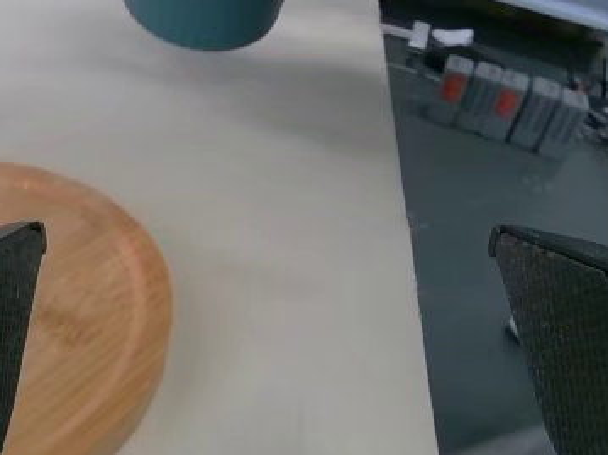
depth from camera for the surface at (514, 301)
~103 mm
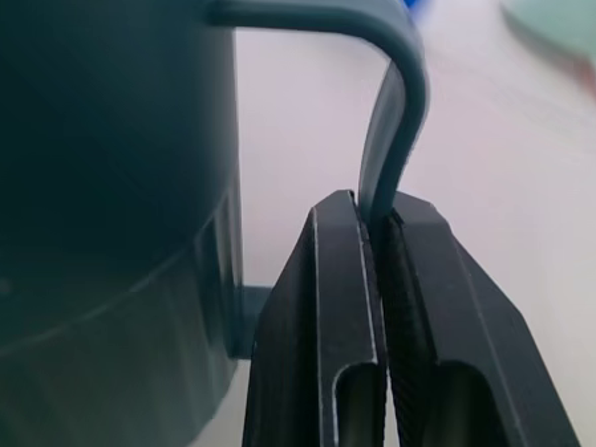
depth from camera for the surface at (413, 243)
~71 mm
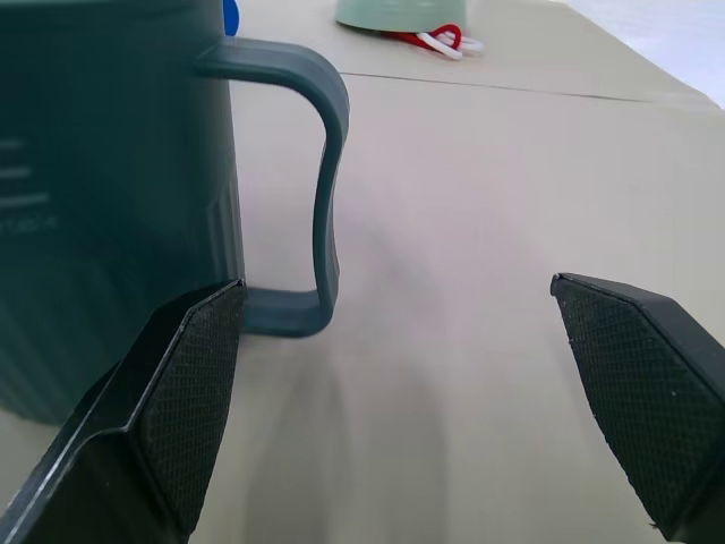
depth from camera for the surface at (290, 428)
~118 mm
